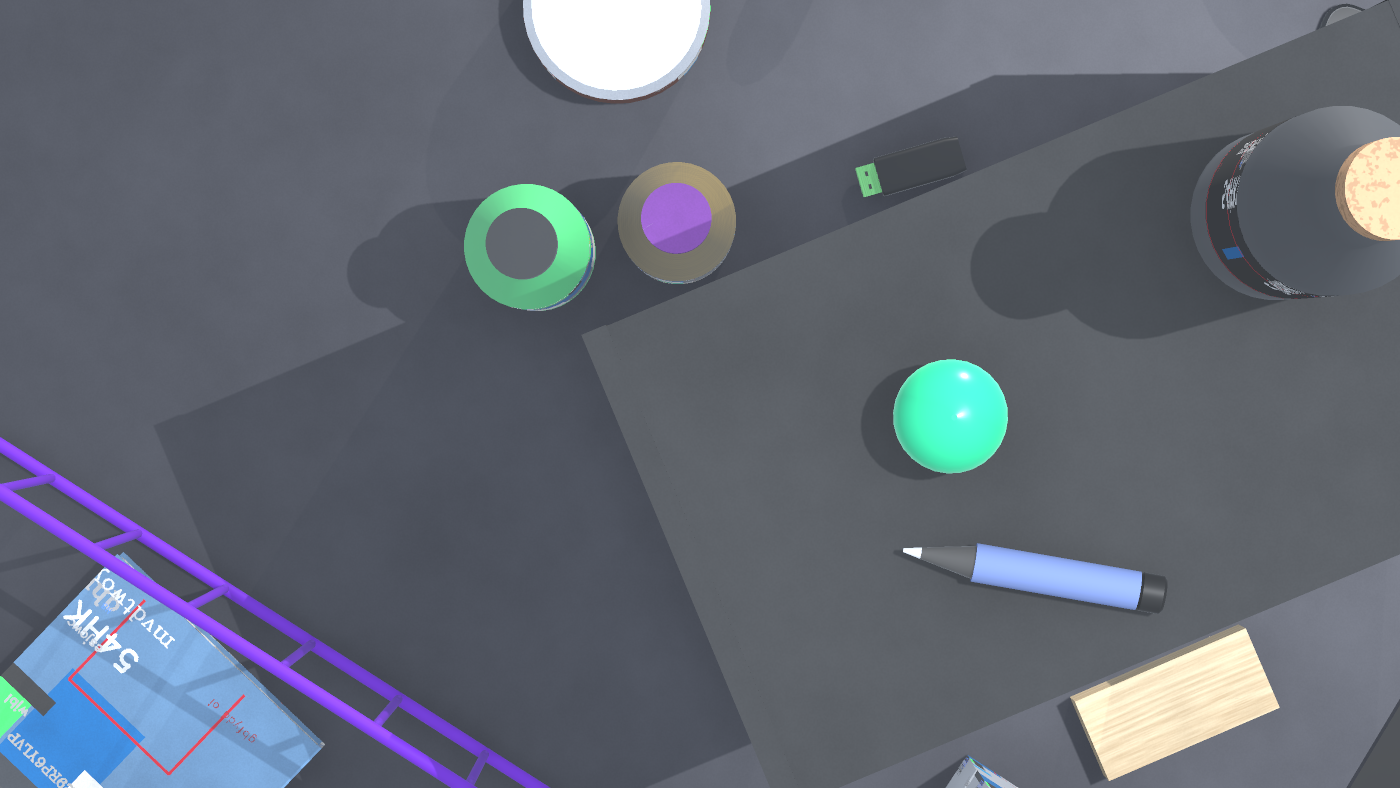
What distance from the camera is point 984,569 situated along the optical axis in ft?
4.35

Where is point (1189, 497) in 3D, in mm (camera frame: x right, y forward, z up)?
(173, 1338, -37)

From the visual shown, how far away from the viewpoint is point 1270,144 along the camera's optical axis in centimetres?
119.6

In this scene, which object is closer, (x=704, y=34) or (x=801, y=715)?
(x=801, y=715)

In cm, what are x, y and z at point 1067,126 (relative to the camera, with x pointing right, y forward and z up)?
(17.0, 174.9, 12.4)

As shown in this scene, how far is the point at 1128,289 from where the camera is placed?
1.34 metres

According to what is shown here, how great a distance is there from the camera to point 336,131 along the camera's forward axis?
5.737 feet

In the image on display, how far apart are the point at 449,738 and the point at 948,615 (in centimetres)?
46.3

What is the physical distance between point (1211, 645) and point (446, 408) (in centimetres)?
36.8

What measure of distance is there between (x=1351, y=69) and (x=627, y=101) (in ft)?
1.56

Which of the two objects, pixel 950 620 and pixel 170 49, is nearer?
pixel 950 620

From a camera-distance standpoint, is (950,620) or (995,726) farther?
(995,726)

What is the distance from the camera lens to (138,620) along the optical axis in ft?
5.68

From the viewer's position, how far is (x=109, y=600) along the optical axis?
1.73 m

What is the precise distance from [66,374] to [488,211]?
0.25 meters

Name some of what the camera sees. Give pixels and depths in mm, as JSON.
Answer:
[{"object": "bottle", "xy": [529, 248], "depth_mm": 1589}]

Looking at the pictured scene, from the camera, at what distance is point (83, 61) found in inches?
68.82

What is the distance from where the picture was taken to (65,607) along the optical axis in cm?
175.1
